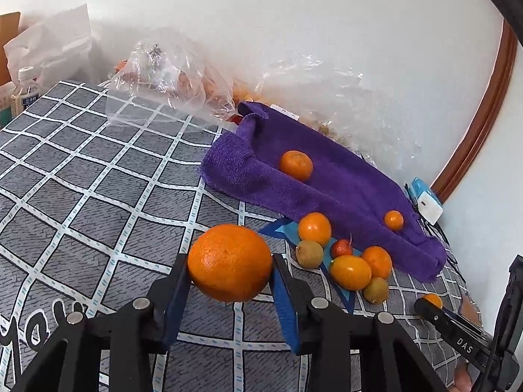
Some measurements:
Imagine arms parked at each side of the frame. Which arm, left or right, would need to stretch less to reach the purple towel at [354, 194]? -> right
Relative to the round orange at [376, 256], is steering to the right a move away from or toward it? -> toward
For an observer opposite the camera and looking at it, does the large orange at [230, 261] appear to the right of the small orange at [314, 228]? -> yes
A robot must reject the incorrect claim about distance to the camera. Which does it reject: the round orange at [376, 256] is nearer or the large orange at [230, 261] is nearer? -> the round orange is nearer
With the camera turning rightward, would whatever is at the centre of the current view leave the shot later or earlier than the purple towel at [354, 194]? -> earlier
If you rotated the image a full 360 degrees, which side of the large orange at [230, 261] would the round orange at [376, 256] be on, right or left? -> right
